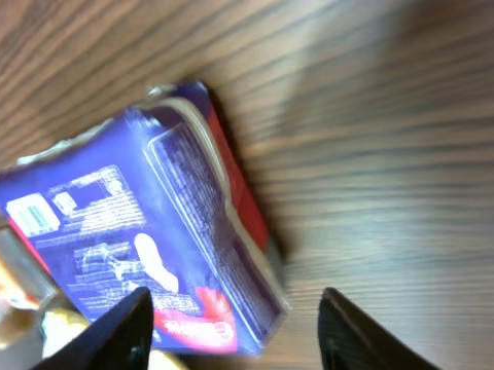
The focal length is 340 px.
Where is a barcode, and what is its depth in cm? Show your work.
Pixel: (32, 214)
Edges: (21, 197), (44, 233)
Size in pixels = √((44 − 21)² + (233 − 197)²) = 43 px
Actual size ≈ 2.0 cm
Distance from the camera = focal length × actual size / size in pixels = 340 × 2.0 / 43 = 15.8 cm
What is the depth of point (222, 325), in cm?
14.9
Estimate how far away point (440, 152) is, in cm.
13.2
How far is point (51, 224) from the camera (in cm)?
15.8
